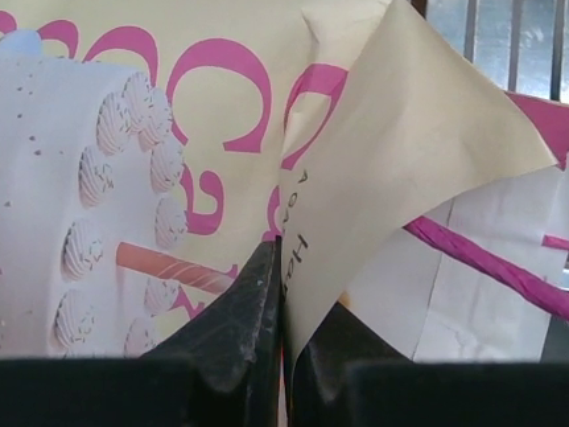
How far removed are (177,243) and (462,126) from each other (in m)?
0.08

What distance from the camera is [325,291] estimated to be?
100mm

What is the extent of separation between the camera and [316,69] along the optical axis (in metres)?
0.14

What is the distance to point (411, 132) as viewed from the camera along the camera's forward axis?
102 mm

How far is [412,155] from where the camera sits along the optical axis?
0.10 m

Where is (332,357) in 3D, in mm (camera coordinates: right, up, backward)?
(7, -20, -80)

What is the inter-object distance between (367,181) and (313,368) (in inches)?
1.55

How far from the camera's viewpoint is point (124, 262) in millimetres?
148

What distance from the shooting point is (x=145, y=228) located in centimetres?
14.9

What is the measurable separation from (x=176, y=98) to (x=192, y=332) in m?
0.08

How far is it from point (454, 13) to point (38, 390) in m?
0.30

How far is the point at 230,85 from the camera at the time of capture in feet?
0.47

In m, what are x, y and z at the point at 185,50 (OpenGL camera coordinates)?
(-0.026, 0.043, -0.150)

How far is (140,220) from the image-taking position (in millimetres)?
149

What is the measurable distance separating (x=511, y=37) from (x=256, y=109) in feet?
0.66

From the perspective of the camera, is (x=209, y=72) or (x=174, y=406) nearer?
(x=174, y=406)

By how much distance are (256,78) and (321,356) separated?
0.271ft

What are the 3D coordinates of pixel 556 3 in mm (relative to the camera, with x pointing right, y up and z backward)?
(139, 107, -282)

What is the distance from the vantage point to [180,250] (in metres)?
0.15
